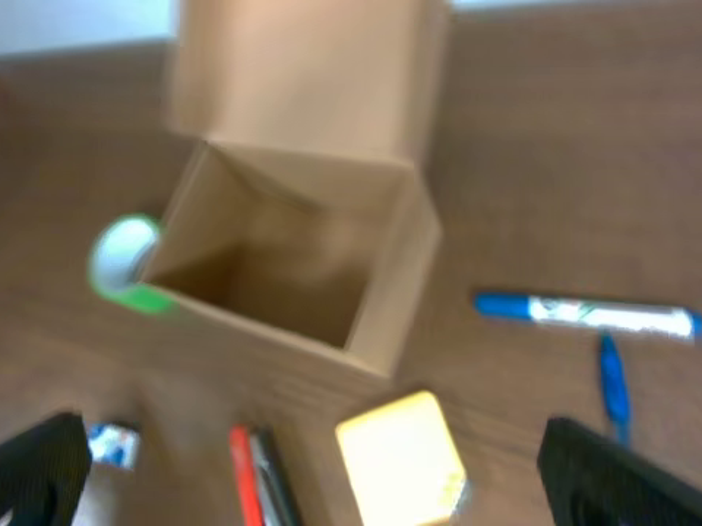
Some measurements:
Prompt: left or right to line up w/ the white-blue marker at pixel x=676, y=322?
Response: Right.

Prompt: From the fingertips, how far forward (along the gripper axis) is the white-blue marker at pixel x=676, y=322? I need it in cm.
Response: ~18.8 cm.

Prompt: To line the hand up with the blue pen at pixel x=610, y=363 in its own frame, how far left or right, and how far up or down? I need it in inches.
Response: Right by 7.6 in, down by 4.7 in.

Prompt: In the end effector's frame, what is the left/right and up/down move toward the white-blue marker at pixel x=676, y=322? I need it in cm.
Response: Right by 23.0 cm, down by 8.9 cm.

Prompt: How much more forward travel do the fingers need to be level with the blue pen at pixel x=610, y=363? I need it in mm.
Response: ~184 mm.

